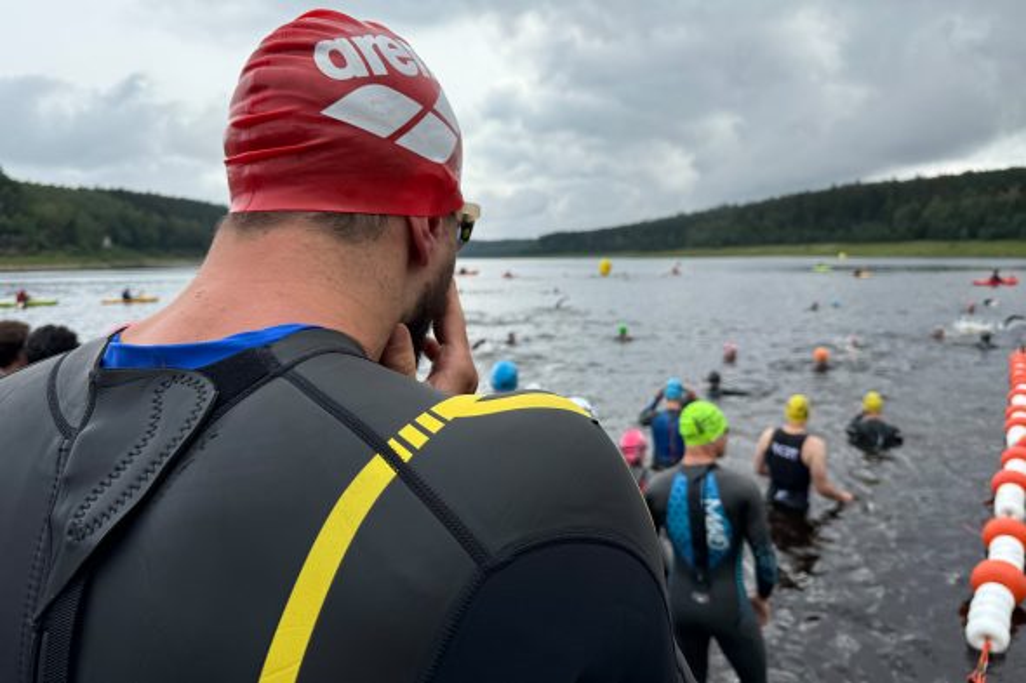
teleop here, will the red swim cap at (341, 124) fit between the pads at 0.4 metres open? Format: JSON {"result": true}
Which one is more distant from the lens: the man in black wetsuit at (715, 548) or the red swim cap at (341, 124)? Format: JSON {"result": "man in black wetsuit"}
